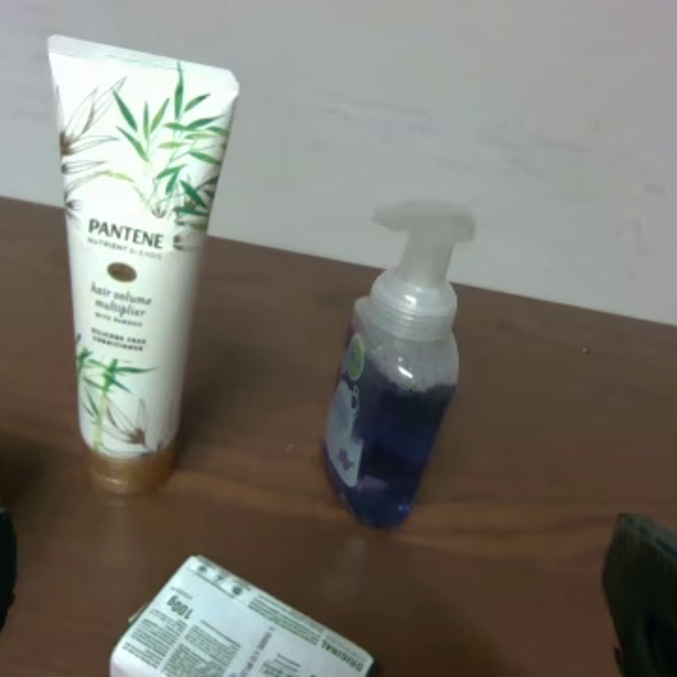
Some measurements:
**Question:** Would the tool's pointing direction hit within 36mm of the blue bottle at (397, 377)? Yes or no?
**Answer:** no

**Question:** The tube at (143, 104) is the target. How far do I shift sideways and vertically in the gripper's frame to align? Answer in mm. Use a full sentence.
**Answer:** The alignment correction needed for the tube at (143, 104) in the tool frame is 63mm left and 55mm up.

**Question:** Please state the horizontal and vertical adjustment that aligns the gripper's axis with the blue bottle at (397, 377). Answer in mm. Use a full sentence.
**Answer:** To line the gripper up with the blue bottle at (397, 377) in its own frame, it should move 43mm right and 65mm down.

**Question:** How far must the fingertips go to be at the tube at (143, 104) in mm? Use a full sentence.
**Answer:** The straight-line distance between the gripper tips and the tube at (143, 104) is 200mm.

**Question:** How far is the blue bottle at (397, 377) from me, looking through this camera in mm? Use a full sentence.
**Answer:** Along the camera's viewing axis, the blue bottle at (397, 377) is 285mm out.

